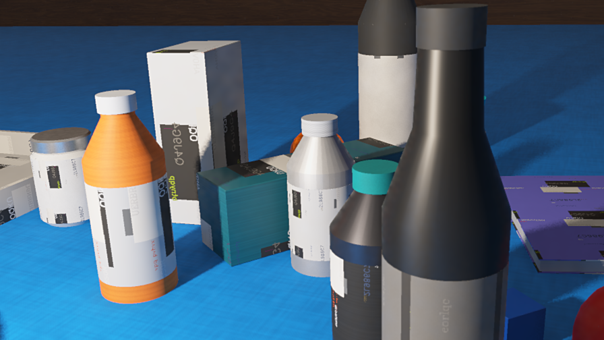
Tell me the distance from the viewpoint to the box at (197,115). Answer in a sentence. Measured from the camera, the box at (197,115) is 62.0 centimetres away.
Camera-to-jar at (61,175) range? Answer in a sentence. From the lens, the jar at (61,175) is about 64.5 centimetres away.
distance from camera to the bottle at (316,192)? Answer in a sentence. The depth of the bottle at (316,192) is 51.3 centimetres.
